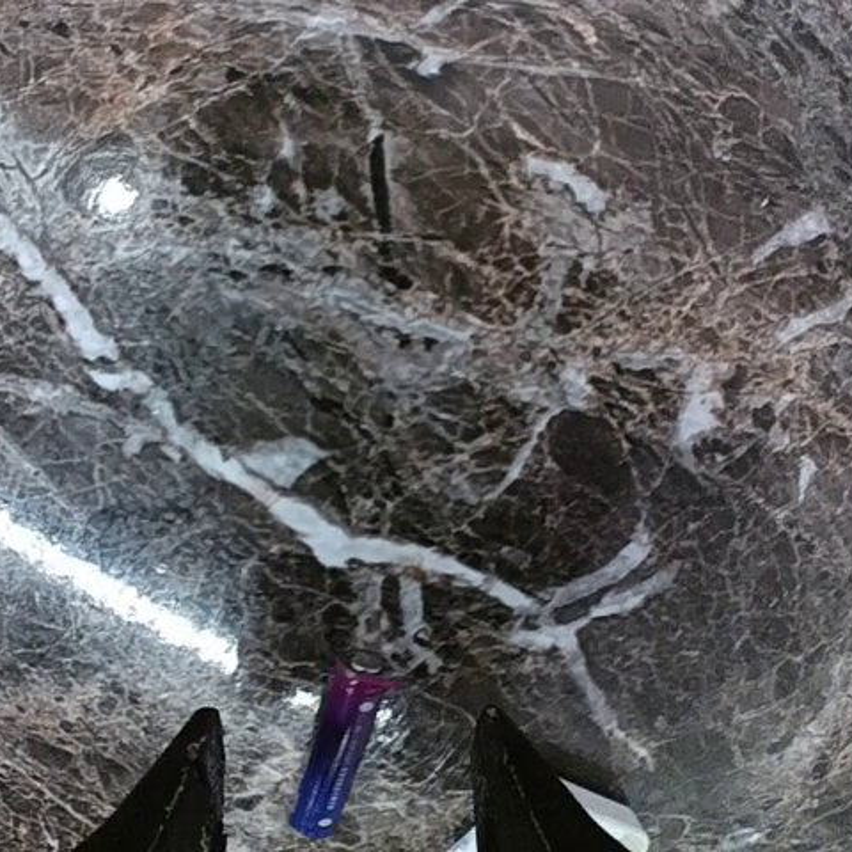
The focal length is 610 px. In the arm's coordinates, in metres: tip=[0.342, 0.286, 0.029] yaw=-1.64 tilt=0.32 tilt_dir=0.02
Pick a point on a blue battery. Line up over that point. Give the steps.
Blue battery: at (336, 748)
Going straight down, the gripper lands at: (349, 699)
Offset right in the image ~ -0.002 m
Offset up in the image ~ -0.010 m
Image right, in the arm's axes = (cos(yaw), sin(yaw)) = (cos(-1.64), sin(-1.64)) = (-0.069, -0.998)
Image up, in the arm's axes = (-sin(yaw), cos(yaw)) = (0.998, -0.069)
Move = offset right * image right + offset up * image up = -0.002 * (-0.069, -0.998) + (-0.010) * (0.998, -0.069) = (-0.010, 0.003) m
Target = tip + move = (0.342, 0.286) + (-0.010, 0.003) = (0.332, 0.289) m
Distance to move = sqrt((-0.010)**2 + 0.003**2) = 0.010 m
Lined up already (within 0.02 m)? 0.010 < 0.02, so yes
